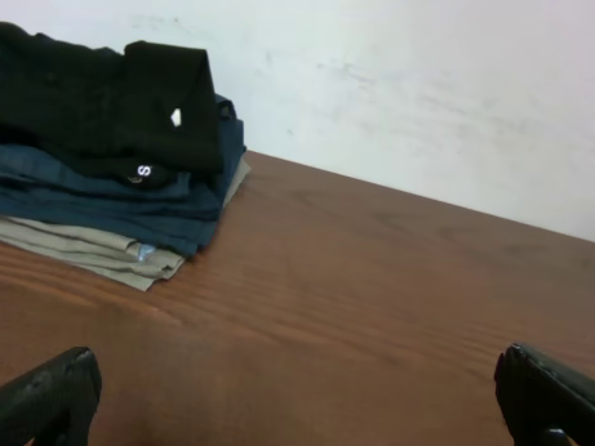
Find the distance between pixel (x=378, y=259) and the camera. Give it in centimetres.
about 46.3 centimeters
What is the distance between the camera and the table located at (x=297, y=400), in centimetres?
about 28.6 centimeters
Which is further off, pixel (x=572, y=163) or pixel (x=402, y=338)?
pixel (x=572, y=163)
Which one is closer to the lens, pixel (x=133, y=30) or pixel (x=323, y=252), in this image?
pixel (x=323, y=252)
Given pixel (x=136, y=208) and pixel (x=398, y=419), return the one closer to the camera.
pixel (x=398, y=419)
